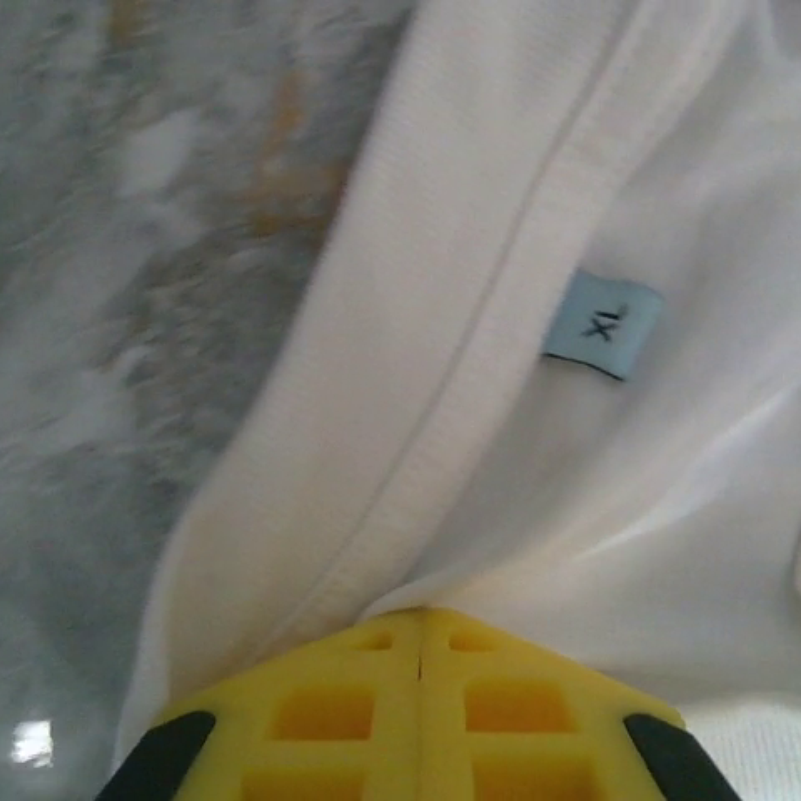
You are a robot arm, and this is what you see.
Sweeping sideways from the photo's centre, which direction gets you to the off-white t-shirt at pixel x=706, y=526 before you hit the edge, left or right?
right
Suppose the off-white t-shirt at pixel x=706, y=526 gets nudged to the left in the picture; would it end up more centred?
yes
